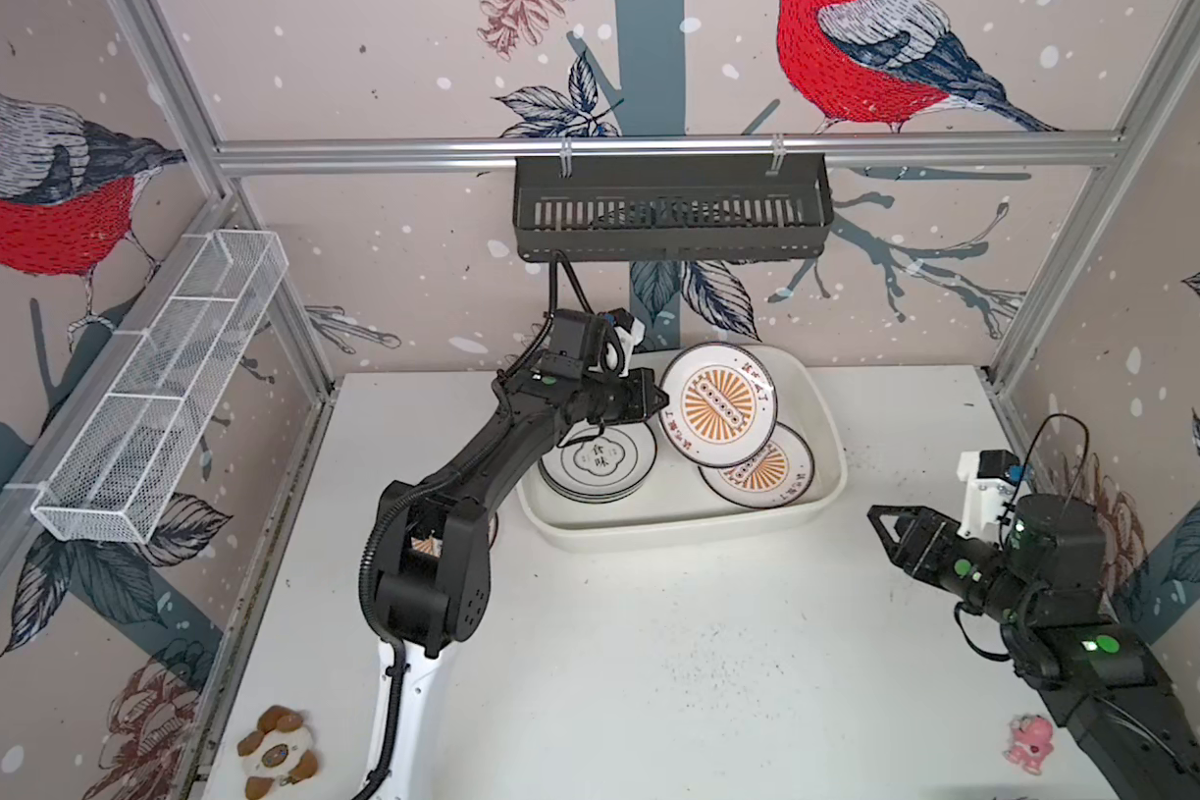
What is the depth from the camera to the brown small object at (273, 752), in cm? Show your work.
True size ≈ 8.8 cm
Edge pixels: (261, 717), (285, 786)
Apparent size = √((285 - 261)² + (786 - 717)²) = 73 px
Focal length ≈ 710 px
Distance from the camera = focal length × true size / apparent size = 710 × 8.8 / 73 = 85.6 cm
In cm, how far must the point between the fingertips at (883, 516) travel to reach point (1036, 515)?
20.4
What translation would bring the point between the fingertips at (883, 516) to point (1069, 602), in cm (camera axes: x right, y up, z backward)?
7.7, -4.7, 20.2
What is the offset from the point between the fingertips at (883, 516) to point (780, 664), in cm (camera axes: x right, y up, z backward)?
-8.4, -20.3, -13.3
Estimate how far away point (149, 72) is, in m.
0.845
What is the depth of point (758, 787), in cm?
82.0
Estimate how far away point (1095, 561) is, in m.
0.564
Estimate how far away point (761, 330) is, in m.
1.212
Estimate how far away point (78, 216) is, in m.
0.750
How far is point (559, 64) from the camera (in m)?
0.887
